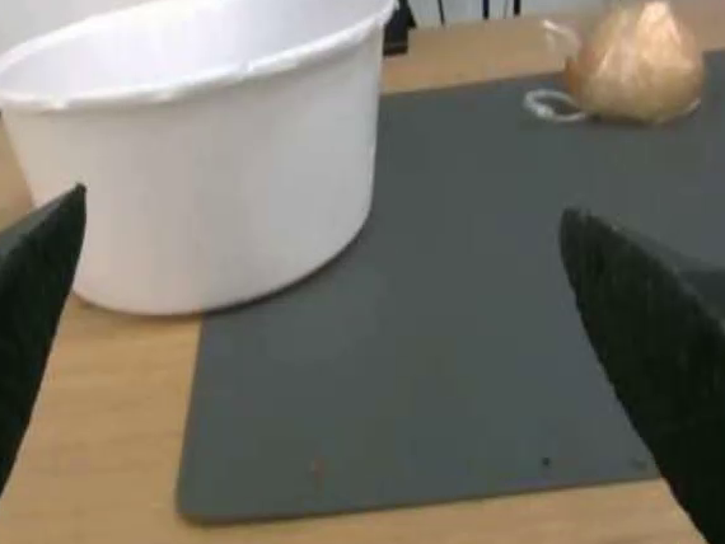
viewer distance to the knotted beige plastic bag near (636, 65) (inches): 17.5
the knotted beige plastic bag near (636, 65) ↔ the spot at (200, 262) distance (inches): 12.8
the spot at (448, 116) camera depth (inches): 19.7
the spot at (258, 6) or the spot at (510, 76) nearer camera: spot at (258, 6)
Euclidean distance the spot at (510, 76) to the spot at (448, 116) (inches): 4.1
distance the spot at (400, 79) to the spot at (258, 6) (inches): 8.0
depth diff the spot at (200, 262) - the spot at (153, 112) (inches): 1.5
